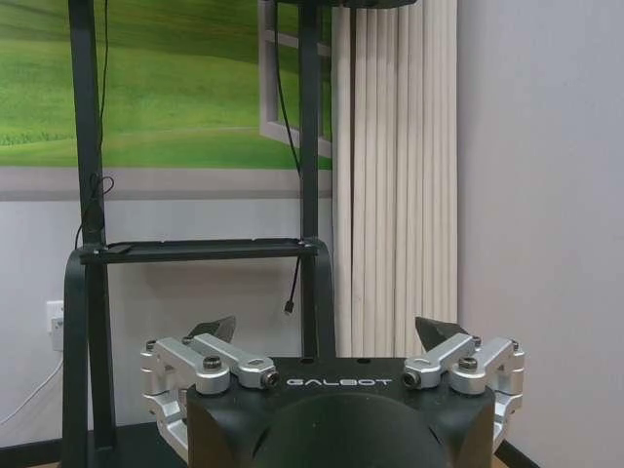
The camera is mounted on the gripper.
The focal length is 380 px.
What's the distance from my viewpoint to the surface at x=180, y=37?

1.009 metres.

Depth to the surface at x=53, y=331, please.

0.976 metres.

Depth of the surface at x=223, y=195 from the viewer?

1.076 metres.

